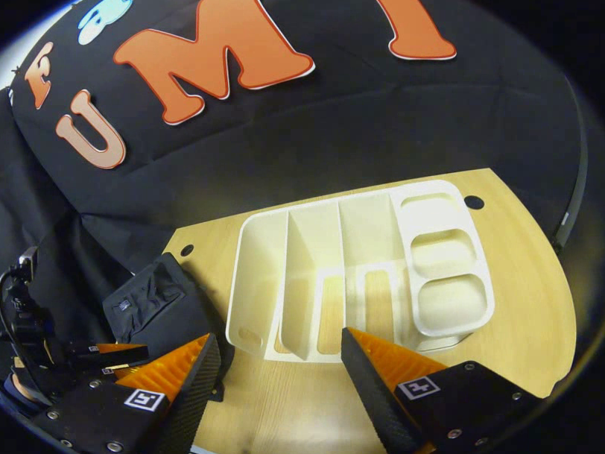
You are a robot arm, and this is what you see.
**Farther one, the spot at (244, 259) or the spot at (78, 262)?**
The spot at (78, 262)

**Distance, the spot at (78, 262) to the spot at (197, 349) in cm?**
103.8 centimeters

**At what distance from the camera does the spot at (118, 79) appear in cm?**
32.2 centimeters

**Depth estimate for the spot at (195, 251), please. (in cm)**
70.5 centimeters

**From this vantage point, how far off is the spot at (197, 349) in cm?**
11.3 centimeters

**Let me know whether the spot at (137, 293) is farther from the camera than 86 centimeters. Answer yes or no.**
No

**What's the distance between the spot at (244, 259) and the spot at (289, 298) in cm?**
10.3 centimeters

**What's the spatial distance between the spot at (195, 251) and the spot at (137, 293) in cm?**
25.6 centimeters

